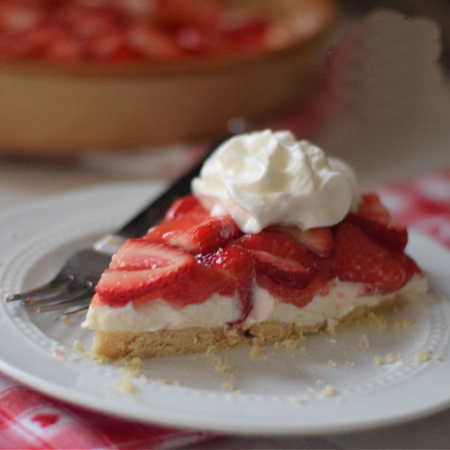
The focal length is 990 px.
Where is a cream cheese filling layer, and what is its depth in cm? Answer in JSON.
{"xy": [232, 308], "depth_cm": 32.2}
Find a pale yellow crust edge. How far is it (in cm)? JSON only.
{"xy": [220, 336], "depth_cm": 32.3}
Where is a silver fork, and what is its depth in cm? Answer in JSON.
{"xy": [98, 258], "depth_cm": 34.8}
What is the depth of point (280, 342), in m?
0.33
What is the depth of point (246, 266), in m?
0.32
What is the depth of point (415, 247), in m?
0.38
